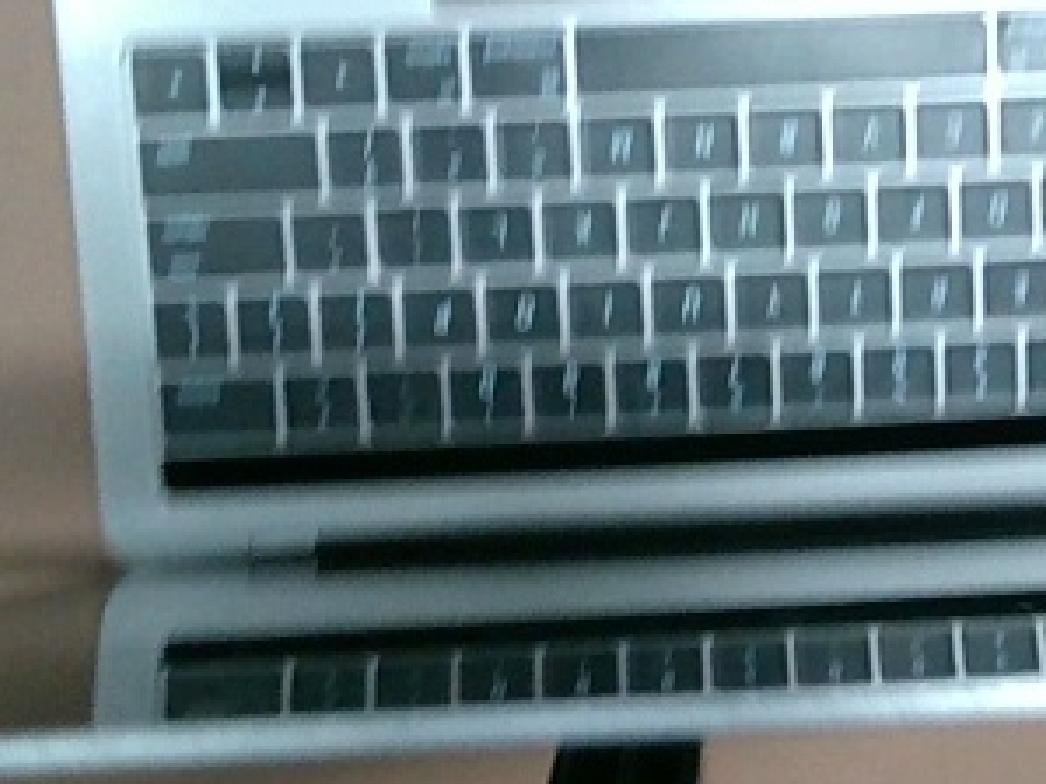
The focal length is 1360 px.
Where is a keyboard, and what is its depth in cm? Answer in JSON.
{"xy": [477, 243], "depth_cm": 30.7}
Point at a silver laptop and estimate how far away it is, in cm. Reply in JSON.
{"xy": [757, 68], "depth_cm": 30.5}
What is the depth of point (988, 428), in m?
0.313
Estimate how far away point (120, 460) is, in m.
0.311
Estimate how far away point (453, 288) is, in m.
0.307
